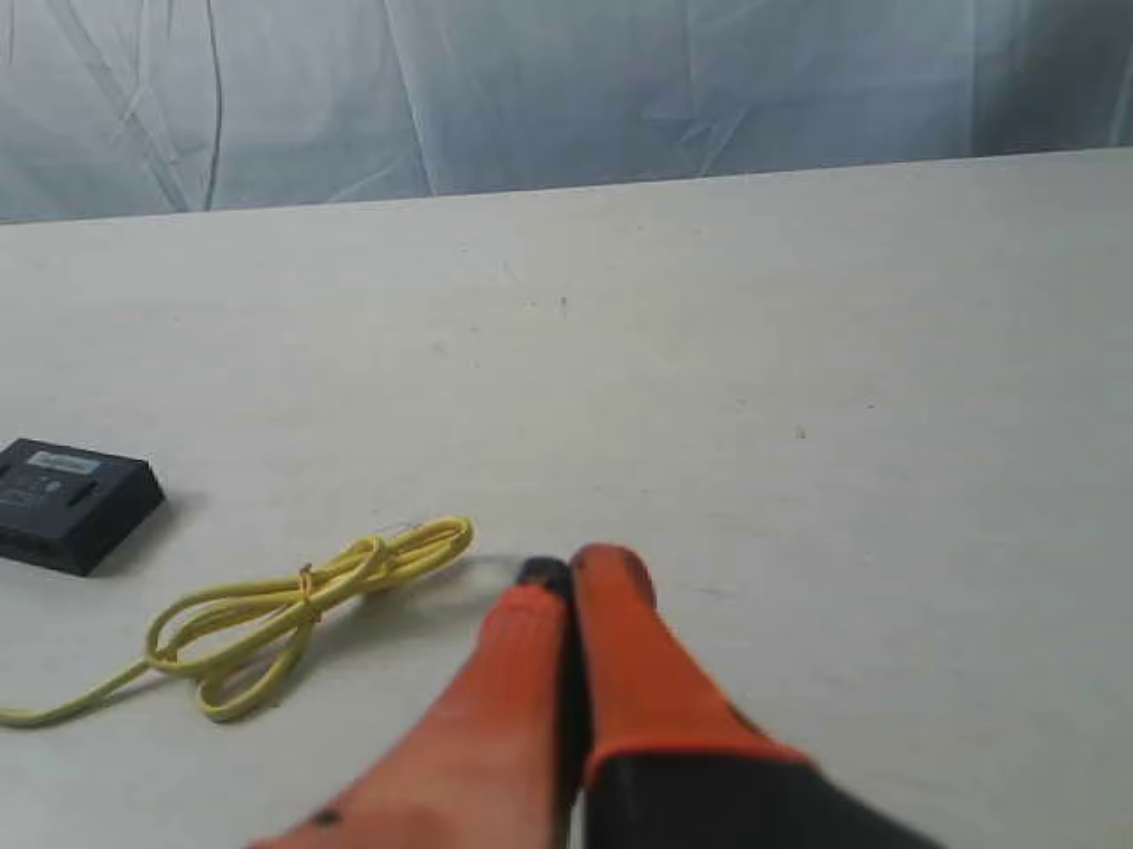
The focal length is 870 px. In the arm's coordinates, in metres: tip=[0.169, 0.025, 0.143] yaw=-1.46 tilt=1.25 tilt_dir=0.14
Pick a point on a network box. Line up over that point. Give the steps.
Network box: pixel (69, 506)
Spot straight below the gripper: below the image
Error right in the image ≈ -0.230 m
Error up in the image ≈ 0.198 m
Image right, in the arm's axes = (cos(yaw), sin(yaw)) = (cos(-1.46), sin(-1.46)) = (0.111, -0.994)
Image up, in the arm's axes = (-sin(yaw), cos(yaw)) = (0.994, 0.111)
Move = error right · image right + error up · image up = -0.230 · (0.111, -0.994) + 0.198 · (0.994, 0.111) = (0.171, 0.251) m
Goal = tip + move = (0.169, 0.025) + (0.171, 0.251) = (0.340, 0.276) m
Distance to move = √(0.171² + 0.251²) = 0.304 m
Lined up before the move (within 0.02 m)? 0.304 ≥ 0.02, so no
